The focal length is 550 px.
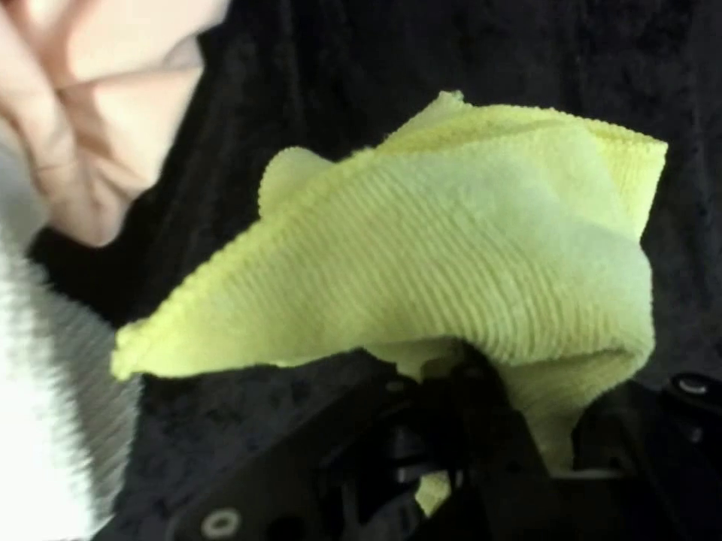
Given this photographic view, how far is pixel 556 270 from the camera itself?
4.24 inches

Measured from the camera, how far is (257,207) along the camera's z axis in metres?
0.231

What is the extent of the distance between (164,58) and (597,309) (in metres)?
0.157

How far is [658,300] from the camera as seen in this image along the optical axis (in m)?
0.254

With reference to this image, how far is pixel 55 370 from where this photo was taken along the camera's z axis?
0.160 m

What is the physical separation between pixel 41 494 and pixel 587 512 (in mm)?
153

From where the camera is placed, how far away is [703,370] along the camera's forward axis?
0.268 m

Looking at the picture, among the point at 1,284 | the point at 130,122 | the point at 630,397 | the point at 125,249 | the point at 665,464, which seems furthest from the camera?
the point at 125,249

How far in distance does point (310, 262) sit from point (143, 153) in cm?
12.4

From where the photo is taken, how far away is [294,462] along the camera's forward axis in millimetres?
97

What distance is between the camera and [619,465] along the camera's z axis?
0.316ft

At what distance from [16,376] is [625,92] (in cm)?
24.0

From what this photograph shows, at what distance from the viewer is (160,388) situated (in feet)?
0.806

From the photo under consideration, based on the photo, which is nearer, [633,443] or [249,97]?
[633,443]

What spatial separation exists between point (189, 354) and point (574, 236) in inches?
3.34

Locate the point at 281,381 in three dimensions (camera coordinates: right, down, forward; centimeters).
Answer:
(-3.5, 5.0, 25.1)

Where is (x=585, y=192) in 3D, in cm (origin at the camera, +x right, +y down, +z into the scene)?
(5.1, -1.8, 12.1)

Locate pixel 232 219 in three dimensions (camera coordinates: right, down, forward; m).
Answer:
(-0.052, -0.021, 0.232)

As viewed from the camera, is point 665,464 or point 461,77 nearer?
point 665,464

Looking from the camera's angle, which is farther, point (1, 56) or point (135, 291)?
point (135, 291)

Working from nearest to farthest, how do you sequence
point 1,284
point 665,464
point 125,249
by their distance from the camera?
point 665,464, point 1,284, point 125,249

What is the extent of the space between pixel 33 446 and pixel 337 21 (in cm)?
17.4

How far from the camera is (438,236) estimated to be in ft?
0.361
